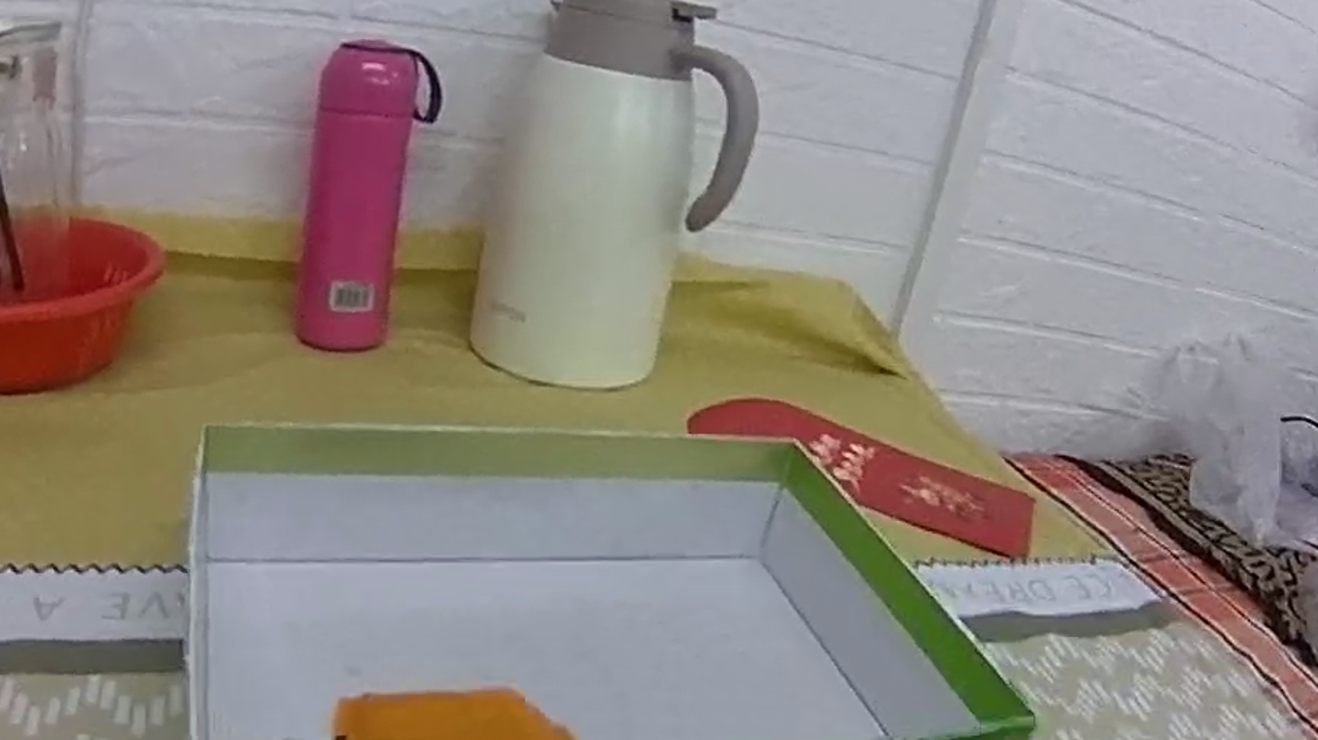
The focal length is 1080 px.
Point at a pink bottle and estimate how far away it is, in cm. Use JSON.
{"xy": [369, 81], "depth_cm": 60.9}
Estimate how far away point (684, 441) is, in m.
0.501
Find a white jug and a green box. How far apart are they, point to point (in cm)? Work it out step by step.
White jug: pixel (587, 219), depth ≈ 66.1 cm
Green box: pixel (772, 697), depth ≈ 45.7 cm
Offset in the image plane ≈ 27.7 cm
Depth offset = 66.1 - 45.7 = 20.4 cm
Total distance = sqrt(offset in the image plane^2 + depth offset^2) = sqrt(27.7^2 + 20.4^2) = 34.4 cm
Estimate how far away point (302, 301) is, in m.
0.669
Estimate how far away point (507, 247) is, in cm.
68.5
